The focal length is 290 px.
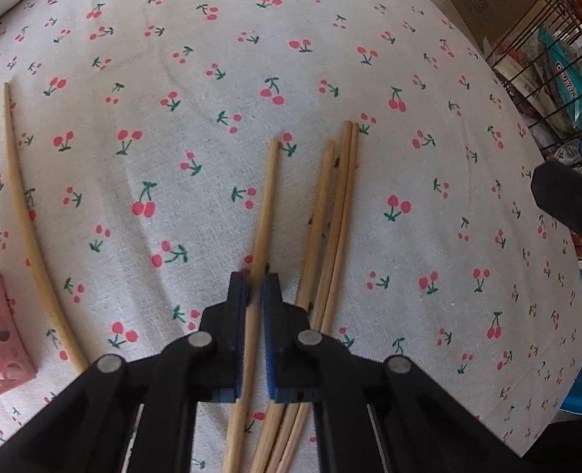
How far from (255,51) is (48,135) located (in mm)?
131

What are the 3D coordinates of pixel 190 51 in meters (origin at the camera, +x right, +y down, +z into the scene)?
(-0.055, -0.105, 0.134)

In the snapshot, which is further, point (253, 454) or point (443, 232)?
point (443, 232)

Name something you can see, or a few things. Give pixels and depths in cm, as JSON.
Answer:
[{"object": "cherry-print tablecloth", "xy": [195, 68], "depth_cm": 13.4}, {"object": "paler single chopstick", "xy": [22, 205], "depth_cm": 10.6}]

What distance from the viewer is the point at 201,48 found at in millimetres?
135

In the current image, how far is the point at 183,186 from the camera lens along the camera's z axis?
0.419 feet

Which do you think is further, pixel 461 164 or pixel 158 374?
pixel 461 164

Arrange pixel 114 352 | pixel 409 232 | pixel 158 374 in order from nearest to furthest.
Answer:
pixel 158 374
pixel 114 352
pixel 409 232

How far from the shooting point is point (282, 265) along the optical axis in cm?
13.2

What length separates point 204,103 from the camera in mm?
133

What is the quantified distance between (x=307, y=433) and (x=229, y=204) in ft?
0.404

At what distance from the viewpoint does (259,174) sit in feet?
0.441

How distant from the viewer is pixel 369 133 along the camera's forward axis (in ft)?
0.481

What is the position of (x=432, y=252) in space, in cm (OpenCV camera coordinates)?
(7.7, 1.0, 14.6)

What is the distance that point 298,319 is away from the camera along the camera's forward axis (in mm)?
93

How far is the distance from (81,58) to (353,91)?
0.557ft

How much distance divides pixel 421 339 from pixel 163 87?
194mm

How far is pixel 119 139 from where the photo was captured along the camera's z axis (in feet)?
0.405
